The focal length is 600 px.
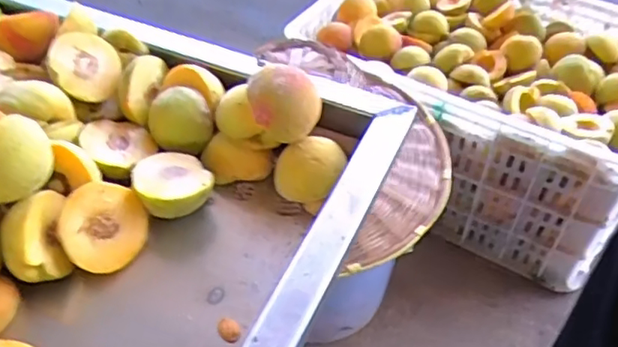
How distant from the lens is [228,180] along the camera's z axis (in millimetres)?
485

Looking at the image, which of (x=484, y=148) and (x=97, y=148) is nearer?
(x=97, y=148)

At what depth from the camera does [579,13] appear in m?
1.05

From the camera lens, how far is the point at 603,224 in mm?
806

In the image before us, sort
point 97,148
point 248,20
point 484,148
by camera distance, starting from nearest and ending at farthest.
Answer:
point 97,148, point 484,148, point 248,20

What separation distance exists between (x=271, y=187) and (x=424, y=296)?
0.50 metres

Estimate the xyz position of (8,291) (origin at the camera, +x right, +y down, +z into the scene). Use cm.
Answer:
(-20.2, 7.9, 39.6)

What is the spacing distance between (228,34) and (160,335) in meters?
1.10

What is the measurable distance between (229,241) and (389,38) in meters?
0.57

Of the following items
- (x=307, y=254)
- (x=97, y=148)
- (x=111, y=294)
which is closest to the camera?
(x=307, y=254)

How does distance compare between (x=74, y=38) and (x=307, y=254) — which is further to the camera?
(x=74, y=38)

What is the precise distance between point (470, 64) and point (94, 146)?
614 mm

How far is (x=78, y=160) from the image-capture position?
427mm

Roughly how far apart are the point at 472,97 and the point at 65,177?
58.1 centimetres

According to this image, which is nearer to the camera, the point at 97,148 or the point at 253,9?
the point at 97,148

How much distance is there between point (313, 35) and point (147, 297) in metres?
0.57

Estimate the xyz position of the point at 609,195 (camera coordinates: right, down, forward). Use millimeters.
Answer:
(386, 29, 771)

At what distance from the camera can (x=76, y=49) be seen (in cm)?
49.1

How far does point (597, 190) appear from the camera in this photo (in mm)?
772

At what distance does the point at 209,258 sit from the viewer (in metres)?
0.44

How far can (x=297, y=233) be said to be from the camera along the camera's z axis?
457 millimetres

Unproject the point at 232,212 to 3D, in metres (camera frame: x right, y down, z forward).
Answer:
(-0.061, 0.031, 0.476)

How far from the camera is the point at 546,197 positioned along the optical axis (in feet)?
2.70
